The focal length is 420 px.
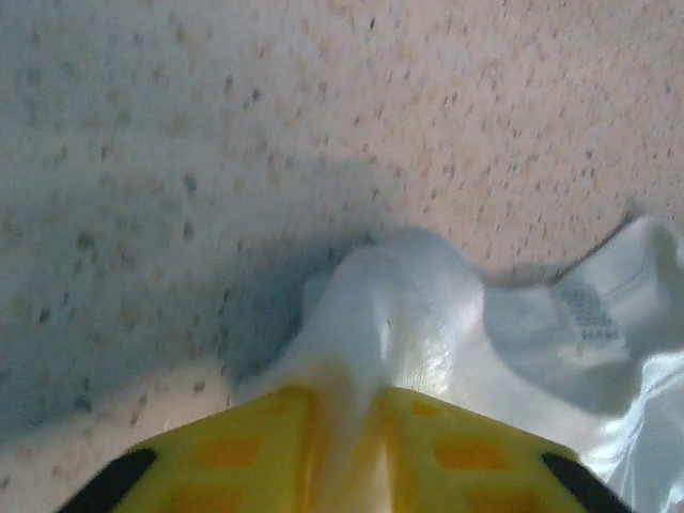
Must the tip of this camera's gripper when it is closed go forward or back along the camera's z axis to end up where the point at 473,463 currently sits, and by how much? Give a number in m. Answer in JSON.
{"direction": "back", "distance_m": 0.025}

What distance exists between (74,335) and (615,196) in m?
0.22

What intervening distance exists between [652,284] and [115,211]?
241 mm

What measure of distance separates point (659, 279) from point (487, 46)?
0.510ft

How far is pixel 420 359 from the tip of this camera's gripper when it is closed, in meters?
0.02

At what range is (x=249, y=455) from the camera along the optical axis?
6.6 centimetres

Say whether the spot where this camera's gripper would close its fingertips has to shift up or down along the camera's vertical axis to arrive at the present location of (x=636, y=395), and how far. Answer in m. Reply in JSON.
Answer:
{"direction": "down", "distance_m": 0.020}

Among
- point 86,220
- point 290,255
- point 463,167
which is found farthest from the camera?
point 463,167

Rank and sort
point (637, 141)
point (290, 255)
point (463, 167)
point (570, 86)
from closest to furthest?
point (290, 255) < point (463, 167) < point (570, 86) < point (637, 141)

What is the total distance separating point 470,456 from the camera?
69 mm

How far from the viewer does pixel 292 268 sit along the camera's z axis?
0.12 meters

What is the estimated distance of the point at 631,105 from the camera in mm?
197

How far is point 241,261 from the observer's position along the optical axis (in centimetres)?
11.1

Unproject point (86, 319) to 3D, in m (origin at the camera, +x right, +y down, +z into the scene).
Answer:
(-0.058, 0.014, 0.094)

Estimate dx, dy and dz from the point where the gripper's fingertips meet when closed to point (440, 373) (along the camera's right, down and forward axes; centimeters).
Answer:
(2.3, -0.5, 0.9)

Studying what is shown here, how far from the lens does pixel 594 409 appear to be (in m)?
0.15

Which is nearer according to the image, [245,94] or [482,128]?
[245,94]

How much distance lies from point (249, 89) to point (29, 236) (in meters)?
0.06

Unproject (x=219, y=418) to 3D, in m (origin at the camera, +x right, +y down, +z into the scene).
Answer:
(-0.022, 0.029, 0.075)

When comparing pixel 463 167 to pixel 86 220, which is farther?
pixel 463 167

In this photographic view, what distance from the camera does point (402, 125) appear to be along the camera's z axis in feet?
0.44

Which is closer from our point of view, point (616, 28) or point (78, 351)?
point (78, 351)

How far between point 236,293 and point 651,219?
0.697 feet

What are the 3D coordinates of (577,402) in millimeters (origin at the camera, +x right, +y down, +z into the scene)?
(85, 53, 149)

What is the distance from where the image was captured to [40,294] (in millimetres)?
90

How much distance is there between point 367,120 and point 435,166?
30 millimetres

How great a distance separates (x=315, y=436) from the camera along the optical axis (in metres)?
0.09
